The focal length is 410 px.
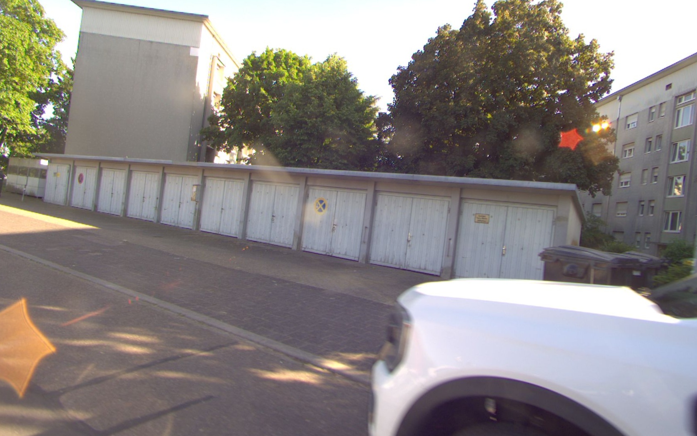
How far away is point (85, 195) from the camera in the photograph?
23.3 metres

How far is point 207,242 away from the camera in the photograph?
14.8 metres

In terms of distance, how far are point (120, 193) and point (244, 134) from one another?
17877 millimetres

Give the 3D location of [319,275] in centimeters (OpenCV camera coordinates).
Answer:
(-70, 130, 979)

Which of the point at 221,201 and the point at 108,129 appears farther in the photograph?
the point at 108,129

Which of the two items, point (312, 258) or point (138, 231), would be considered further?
point (138, 231)

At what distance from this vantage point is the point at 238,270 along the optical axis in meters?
9.32

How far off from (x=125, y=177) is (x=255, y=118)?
13.2 meters

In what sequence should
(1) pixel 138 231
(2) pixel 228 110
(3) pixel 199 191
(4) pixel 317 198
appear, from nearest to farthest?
(4) pixel 317 198, (1) pixel 138 231, (3) pixel 199 191, (2) pixel 228 110

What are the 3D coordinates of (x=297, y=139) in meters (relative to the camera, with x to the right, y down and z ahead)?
(-3.39, -4.94, 27.20)

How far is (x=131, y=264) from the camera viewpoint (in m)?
8.75

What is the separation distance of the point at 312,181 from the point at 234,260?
481 centimetres

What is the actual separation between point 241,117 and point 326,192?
84.2 ft

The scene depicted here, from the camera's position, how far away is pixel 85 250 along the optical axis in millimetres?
9657

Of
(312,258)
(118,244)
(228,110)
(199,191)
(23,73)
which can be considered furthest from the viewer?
(228,110)

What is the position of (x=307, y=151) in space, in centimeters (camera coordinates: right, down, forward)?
(-291, -440, 2820)

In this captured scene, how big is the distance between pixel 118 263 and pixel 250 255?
457cm

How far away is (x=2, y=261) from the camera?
7.47m

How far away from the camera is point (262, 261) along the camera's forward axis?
11352mm

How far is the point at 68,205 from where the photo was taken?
78.7 feet

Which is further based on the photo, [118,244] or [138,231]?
[138,231]

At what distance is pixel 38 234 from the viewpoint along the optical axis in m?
11.6

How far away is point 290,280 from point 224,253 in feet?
14.9
